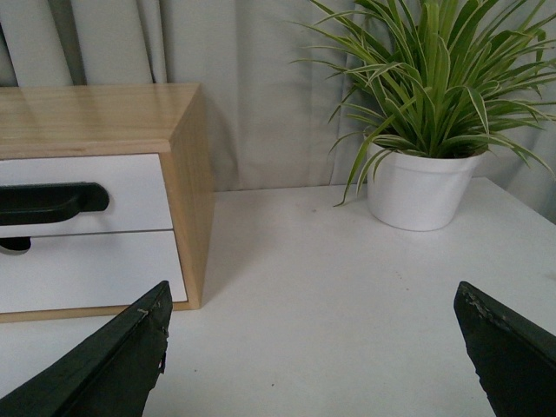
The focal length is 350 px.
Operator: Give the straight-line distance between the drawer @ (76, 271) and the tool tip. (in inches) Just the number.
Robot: 13.6
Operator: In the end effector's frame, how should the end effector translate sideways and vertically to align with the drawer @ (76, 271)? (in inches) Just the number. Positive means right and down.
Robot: (-8.8, 6.5)
